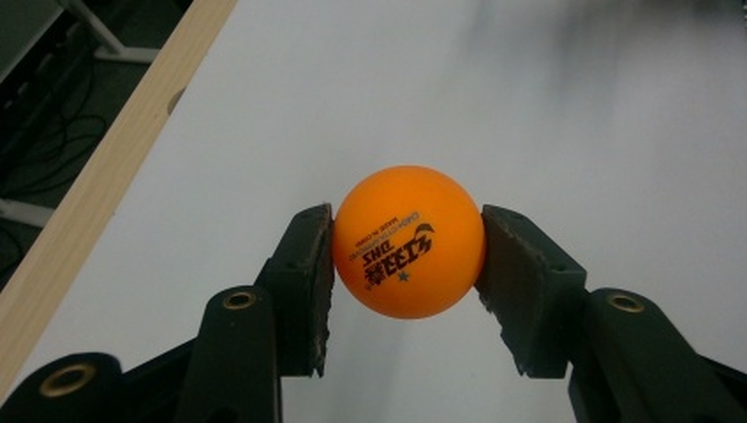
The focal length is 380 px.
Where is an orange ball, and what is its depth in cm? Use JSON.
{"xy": [407, 233], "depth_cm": 7.7}
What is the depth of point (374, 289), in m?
0.080
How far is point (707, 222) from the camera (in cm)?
25.5
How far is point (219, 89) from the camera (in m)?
0.398
